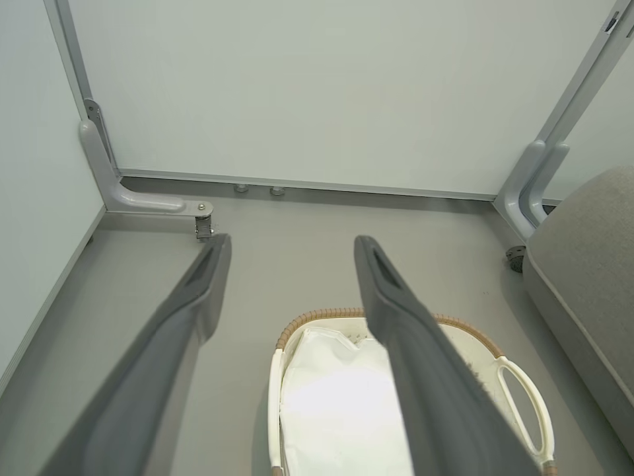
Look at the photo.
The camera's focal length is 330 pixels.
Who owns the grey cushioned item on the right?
The photo doesn't show who owns it, so I can't tell.
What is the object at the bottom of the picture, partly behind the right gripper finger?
A basket with a white lining
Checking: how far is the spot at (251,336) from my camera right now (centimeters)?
55.3
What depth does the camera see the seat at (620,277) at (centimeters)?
48.5
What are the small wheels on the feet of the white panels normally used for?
They let the panels be rolled from place to place.
